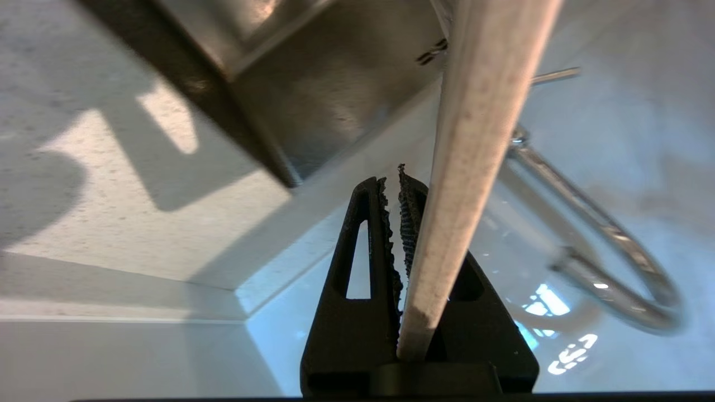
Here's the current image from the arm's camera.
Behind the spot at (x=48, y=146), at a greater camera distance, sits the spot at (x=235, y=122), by 0.227 metres.
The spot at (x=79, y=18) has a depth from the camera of 0.176 metres.
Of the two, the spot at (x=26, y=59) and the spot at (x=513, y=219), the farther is the spot at (x=513, y=219).
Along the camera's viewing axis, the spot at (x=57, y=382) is 0.235 metres out.
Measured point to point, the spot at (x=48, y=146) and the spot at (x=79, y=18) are 0.079 metres apart.
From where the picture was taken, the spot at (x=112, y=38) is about 0.193 metres away.
